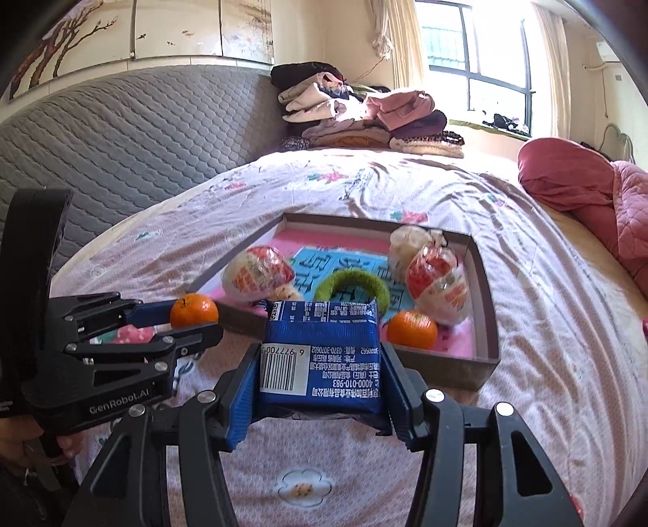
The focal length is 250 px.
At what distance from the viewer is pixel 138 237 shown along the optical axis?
1.419 feet

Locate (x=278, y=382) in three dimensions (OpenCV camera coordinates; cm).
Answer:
(-1.7, 3.9, 9.2)

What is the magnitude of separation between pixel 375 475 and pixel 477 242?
36.4cm

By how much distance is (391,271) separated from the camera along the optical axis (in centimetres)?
27.9

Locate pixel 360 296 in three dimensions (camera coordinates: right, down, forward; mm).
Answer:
(40, 13, 256)

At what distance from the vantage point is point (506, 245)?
0.320m

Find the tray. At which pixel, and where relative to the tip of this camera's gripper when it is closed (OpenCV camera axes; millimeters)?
[484,292], offset (165, -28, 85)

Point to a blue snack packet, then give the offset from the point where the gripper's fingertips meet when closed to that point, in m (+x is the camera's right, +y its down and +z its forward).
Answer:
[320,361], offset (-0.002, -0.006, -0.033)

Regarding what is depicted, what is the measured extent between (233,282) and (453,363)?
20.8 centimetres

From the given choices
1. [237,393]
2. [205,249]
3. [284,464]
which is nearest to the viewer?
[237,393]

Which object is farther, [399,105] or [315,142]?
[315,142]

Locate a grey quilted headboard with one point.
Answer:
(122, 134)

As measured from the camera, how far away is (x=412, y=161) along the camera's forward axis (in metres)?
0.744

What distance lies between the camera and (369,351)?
3.79 inches

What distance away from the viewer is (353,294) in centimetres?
25.9

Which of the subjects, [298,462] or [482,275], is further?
[482,275]

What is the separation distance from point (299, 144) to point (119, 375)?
1375mm

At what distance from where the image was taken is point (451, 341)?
0.636ft

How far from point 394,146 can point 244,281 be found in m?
1.139

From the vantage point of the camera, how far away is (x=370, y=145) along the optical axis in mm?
1107
